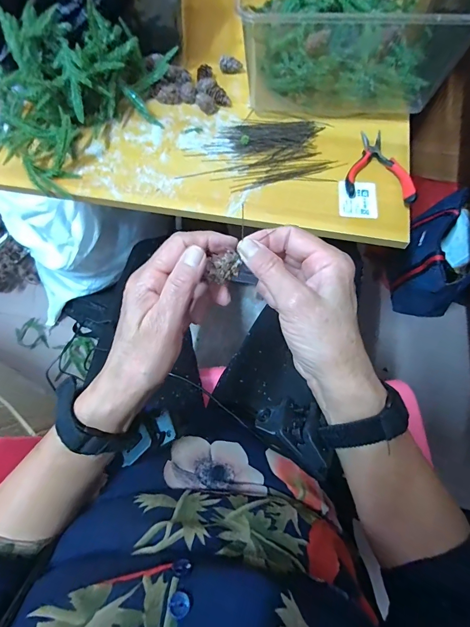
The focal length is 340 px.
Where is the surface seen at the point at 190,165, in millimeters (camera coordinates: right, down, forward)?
(-65, -214, 493)

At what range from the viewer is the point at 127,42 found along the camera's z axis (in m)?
0.472

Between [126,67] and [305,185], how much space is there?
0.332 meters

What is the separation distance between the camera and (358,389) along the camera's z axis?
22.4cm

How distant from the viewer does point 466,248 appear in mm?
851

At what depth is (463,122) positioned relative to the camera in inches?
36.67

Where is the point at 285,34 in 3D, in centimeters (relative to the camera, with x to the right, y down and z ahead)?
(7.1, -39.6, 48.6)

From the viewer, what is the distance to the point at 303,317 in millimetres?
217

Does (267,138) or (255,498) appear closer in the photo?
(255,498)

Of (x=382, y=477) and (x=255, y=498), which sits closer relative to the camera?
(x=382, y=477)

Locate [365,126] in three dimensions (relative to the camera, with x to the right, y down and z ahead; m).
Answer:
(0.195, -0.278, 0.510)

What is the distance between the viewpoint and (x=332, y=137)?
0.506 metres

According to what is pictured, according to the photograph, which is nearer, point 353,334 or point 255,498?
point 353,334

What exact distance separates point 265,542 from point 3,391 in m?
0.654

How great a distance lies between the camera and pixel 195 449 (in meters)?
0.331

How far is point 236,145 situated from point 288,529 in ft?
1.581

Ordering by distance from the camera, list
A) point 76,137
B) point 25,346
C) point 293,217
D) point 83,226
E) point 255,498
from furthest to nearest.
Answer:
point 25,346 → point 83,226 → point 76,137 → point 293,217 → point 255,498

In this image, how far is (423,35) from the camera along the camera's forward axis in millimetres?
497

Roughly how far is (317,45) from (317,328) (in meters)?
0.477

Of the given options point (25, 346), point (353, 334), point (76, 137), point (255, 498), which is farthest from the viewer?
point (25, 346)

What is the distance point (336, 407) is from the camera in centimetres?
23.9

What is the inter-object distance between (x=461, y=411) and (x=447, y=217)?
0.485m

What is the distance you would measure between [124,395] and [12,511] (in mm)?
136
